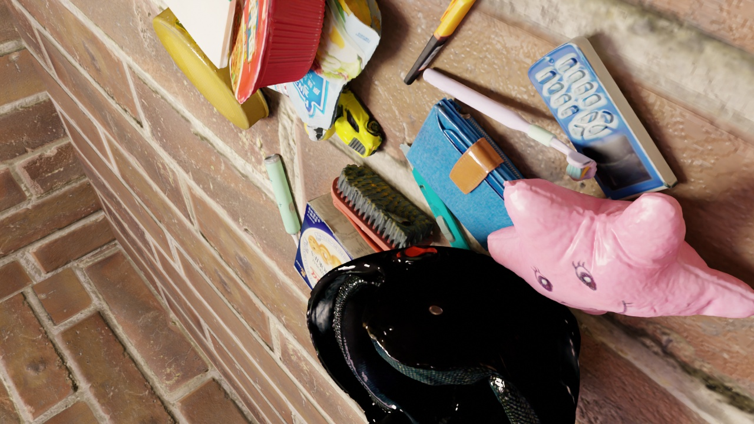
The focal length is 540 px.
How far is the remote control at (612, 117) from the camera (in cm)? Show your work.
Opposite edges: (554, 49), (647, 192)
Real size across the line of sight ≈ 12.2 cm
Size in pixels = √((647 − 554)² + (192 − 49)²) = 171 px
Distance = focal length × real size ÷ size in pixels = 540 × 12.2 ÷ 171 = 38.5 cm
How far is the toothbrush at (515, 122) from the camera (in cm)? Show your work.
Opposite edges: (430, 68), (593, 176)
Real size across the line of sight ≈ 16.1 cm
Size in pixels = √((593 − 430)² + (176 − 68)²) = 196 px
Distance = focal length × real size ÷ size in pixels = 540 × 16.1 ÷ 196 = 44.4 cm
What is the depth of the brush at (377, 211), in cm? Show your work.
Opposite edges: (342, 168), (429, 239)
Real size across the line of sight ≈ 13.6 cm
Size in pixels = √((429 − 342)² + (239 − 168)²) = 112 px
Distance = focal length × real size ÷ size in pixels = 540 × 13.6 ÷ 112 = 65.6 cm
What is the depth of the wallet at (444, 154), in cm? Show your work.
Opposite edges: (423, 122), (512, 223)
Real size across the line of sight ≈ 12.8 cm
Size in pixels = √((512 − 423)² + (223 − 122)²) = 135 px
Distance = focal length × real size ÷ size in pixels = 540 × 12.8 ÷ 135 = 51.2 cm
